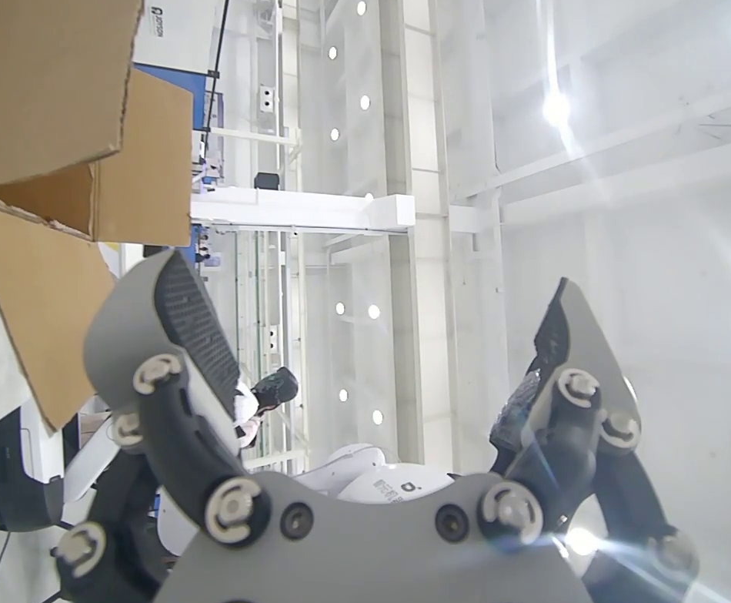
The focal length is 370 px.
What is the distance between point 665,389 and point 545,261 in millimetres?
1516

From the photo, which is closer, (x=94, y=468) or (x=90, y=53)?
(x=90, y=53)

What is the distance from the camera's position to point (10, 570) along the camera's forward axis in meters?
1.839

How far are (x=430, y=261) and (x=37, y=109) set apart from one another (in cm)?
485.9

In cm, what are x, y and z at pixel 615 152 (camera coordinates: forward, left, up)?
(300.4, -220.2, 129.7)

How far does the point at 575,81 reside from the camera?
314.0 cm

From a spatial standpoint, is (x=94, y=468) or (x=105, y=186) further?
(x=94, y=468)

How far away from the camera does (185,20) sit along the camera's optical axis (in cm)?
273.9

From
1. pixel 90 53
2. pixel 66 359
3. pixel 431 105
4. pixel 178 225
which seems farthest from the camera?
pixel 431 105

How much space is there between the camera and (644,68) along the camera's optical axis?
104.66 inches

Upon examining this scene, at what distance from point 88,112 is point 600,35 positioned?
4169 millimetres

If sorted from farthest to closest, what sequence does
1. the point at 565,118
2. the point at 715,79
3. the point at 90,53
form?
the point at 565,118 > the point at 715,79 > the point at 90,53

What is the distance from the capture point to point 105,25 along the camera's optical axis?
0.369ft

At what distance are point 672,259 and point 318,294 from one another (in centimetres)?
498.7

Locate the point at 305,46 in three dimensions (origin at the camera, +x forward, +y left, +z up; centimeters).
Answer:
(570.9, 101.3, 427.4)

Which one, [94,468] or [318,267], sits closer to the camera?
[94,468]

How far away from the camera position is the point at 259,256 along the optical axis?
6.486m

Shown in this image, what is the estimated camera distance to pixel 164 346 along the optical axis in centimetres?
8.3

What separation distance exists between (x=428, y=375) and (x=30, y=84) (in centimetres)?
503.6

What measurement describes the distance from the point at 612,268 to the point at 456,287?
6.581 ft

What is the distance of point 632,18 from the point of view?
2625mm

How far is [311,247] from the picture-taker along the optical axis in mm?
6513

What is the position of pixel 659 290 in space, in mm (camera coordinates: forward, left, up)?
(2899, -2412, 78)
